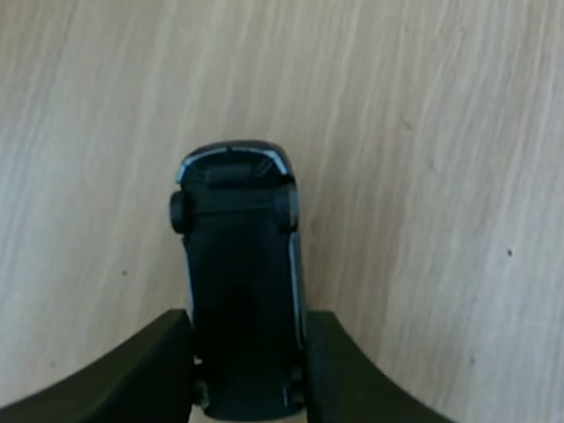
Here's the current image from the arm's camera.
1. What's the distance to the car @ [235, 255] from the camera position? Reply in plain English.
I'd say 11.0 centimetres.
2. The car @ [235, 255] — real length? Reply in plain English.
Somewhere around 6.4 centimetres.
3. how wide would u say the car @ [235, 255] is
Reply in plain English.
About 2.5 centimetres, judging by the image.
